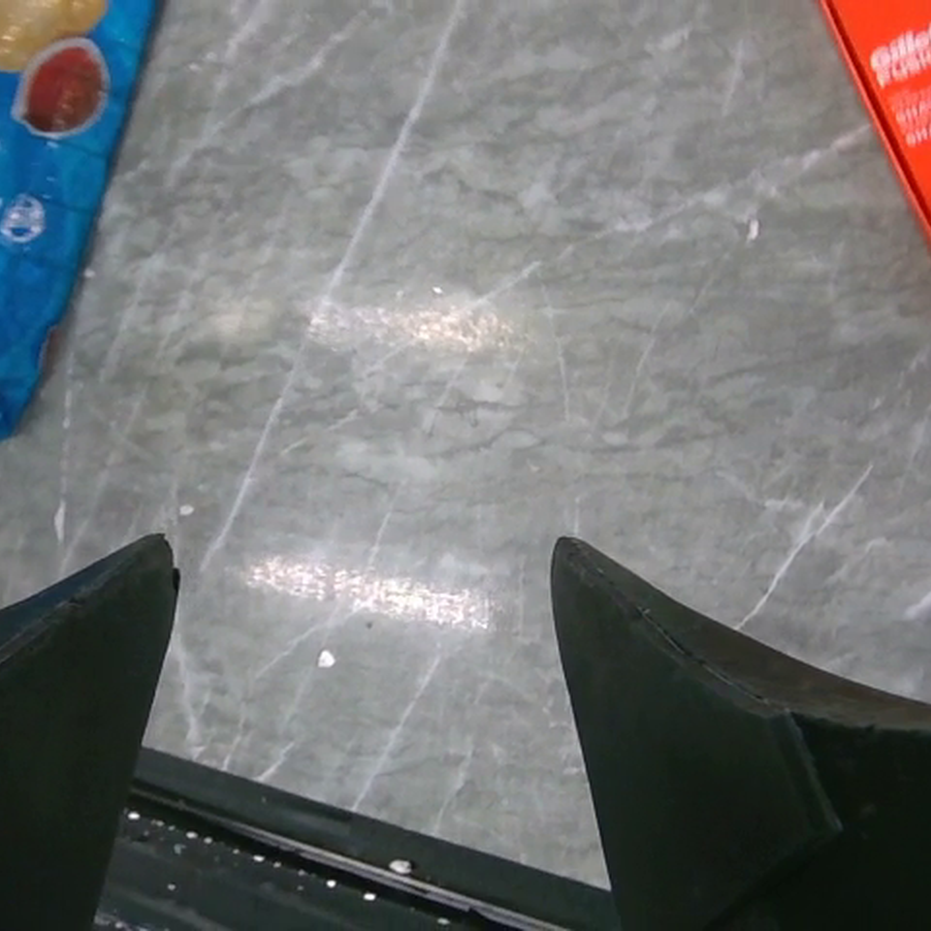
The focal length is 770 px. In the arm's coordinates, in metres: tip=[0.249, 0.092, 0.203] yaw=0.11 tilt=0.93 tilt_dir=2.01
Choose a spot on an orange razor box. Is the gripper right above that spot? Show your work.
Orange razor box: at (918, 57)
Where the gripper would land: (556, 498)
Offset right in the picture ≈ 0.127 m
Offset up in the picture ≈ 0.157 m
Picture right, in the arm's axes = (cos(yaw), sin(yaw)) = (cos(0.11), sin(0.11)) = (0.994, 0.110)
Picture up, in the arm's axes = (-sin(yaw), cos(yaw)) = (-0.110, 0.994)
Move = offset right × picture right + offset up × picture up = 0.127 × (0.994, 0.110) + 0.157 × (-0.110, 0.994) = (0.109, 0.170) m
New position = tip + move = (0.249, 0.092) + (0.109, 0.170) = (0.358, 0.262) m
Length of the move = √(0.109² + 0.170²) = 0.202 m
Lined up (within 0.02 m)? 0.202 ≥ 0.02, so no
